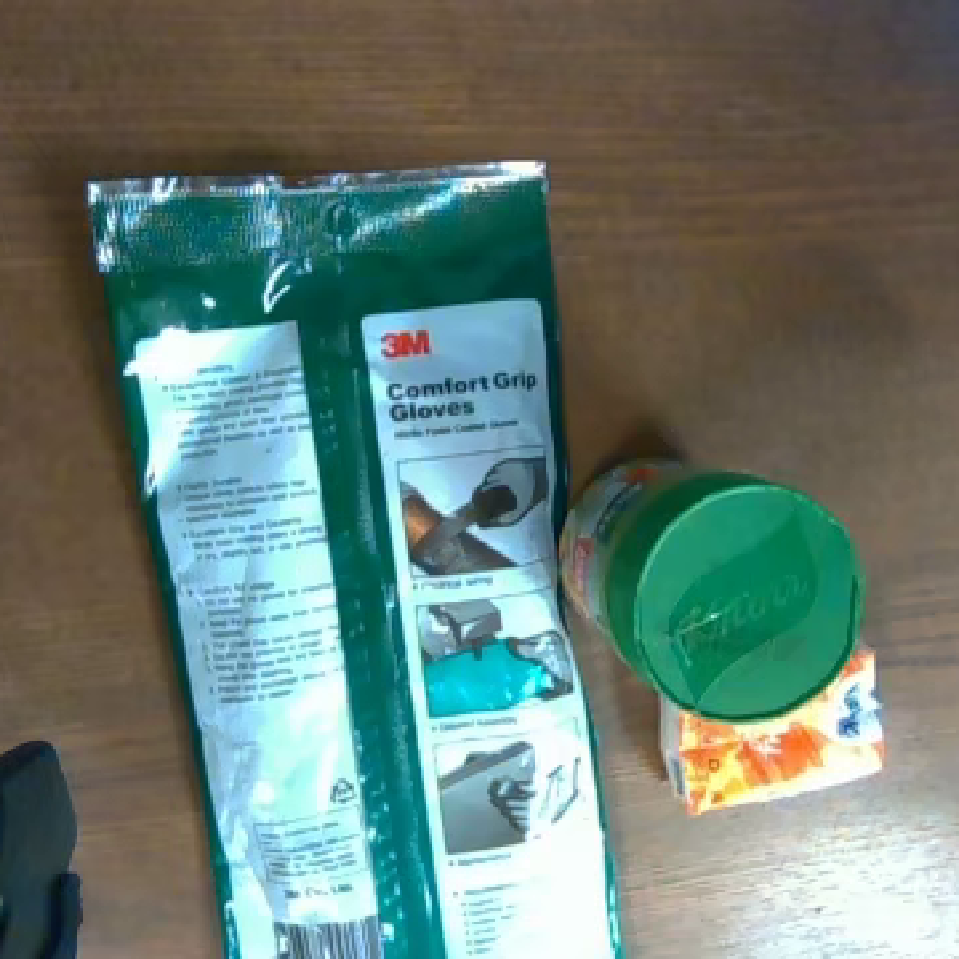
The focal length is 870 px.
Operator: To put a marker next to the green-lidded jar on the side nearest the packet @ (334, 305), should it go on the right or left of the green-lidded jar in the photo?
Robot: left
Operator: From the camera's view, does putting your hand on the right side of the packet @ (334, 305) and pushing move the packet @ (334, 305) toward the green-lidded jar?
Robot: no
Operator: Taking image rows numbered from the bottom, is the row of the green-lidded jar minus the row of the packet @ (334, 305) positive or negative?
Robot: negative
